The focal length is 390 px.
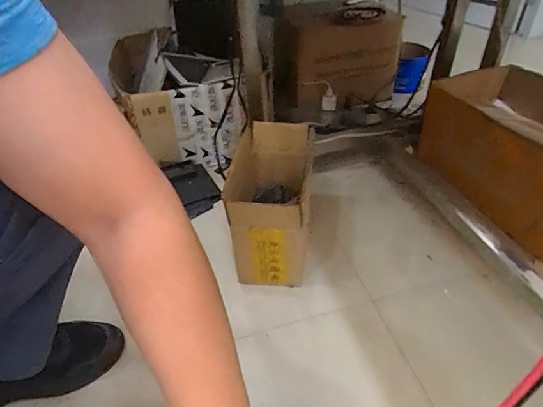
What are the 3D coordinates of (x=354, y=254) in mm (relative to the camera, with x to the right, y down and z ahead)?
(159, 97, 750)

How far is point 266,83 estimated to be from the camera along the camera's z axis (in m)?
0.920

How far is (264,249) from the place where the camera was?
61.1 cm

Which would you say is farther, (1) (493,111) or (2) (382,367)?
(1) (493,111)

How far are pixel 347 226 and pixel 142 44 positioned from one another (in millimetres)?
582

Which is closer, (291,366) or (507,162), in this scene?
(291,366)

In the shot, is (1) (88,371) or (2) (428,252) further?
(2) (428,252)

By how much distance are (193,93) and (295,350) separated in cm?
54.4

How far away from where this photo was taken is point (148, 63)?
849 millimetres

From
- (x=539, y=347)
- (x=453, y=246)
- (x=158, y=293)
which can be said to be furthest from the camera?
(x=453, y=246)

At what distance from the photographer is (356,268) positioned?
28.44 inches

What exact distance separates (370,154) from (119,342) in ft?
2.000

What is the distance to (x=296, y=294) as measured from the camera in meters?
0.672

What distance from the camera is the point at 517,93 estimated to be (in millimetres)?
851

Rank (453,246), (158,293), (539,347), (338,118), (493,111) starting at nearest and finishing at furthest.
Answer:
1. (158,293)
2. (539,347)
3. (453,246)
4. (493,111)
5. (338,118)

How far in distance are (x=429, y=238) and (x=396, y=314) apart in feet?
0.612

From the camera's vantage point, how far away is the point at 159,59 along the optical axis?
83.7 centimetres

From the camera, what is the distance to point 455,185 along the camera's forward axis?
80.3 centimetres

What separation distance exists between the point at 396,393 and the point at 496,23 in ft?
2.173

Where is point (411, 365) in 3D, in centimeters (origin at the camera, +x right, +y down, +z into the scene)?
(20.5, 23.9, 57.5)

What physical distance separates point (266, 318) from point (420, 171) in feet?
1.499

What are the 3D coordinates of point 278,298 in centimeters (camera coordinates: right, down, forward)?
(1.1, 16.2, 66.9)

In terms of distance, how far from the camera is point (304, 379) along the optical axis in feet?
1.849
